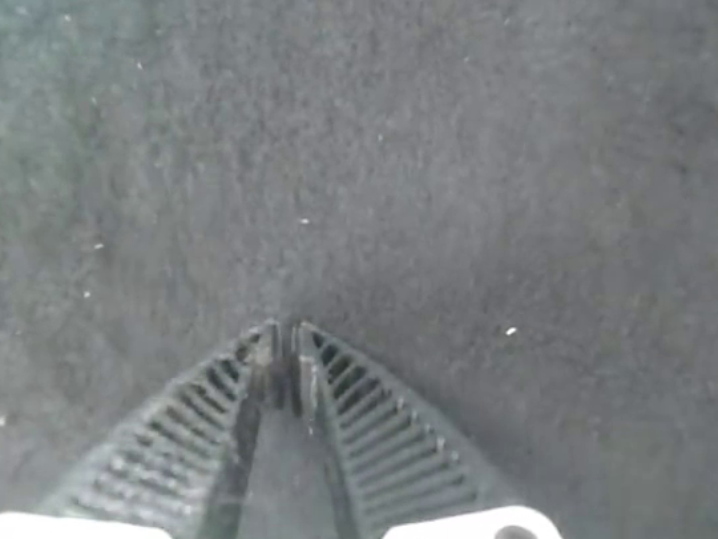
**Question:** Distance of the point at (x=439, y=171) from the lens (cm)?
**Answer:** The point at (x=439, y=171) sits about 12.5 cm away.

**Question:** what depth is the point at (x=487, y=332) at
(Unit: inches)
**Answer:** 5.0 in.

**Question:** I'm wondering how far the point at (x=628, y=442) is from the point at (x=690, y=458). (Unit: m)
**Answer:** It comes to 0.013 m.

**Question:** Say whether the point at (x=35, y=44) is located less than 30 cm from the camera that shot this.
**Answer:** yep

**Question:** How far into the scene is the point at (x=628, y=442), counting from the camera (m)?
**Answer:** 0.129 m.

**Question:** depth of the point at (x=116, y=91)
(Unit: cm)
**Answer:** About 12.1 cm.

